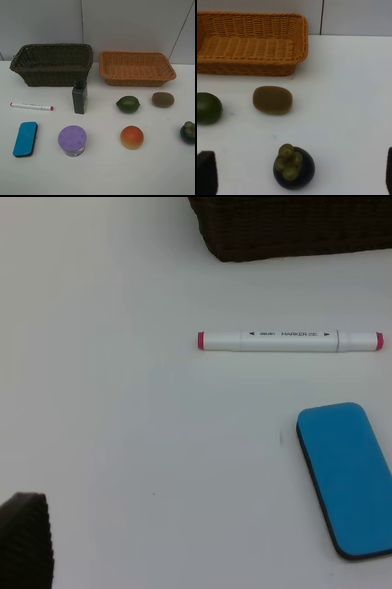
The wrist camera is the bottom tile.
**Question:** What is the Euclidean distance from the gripper fingertips to the eraser seen at <353, 477>?
A) 0.066m
B) 0.133m
C) 0.033m
D) 0.267m
**Answer:** D)

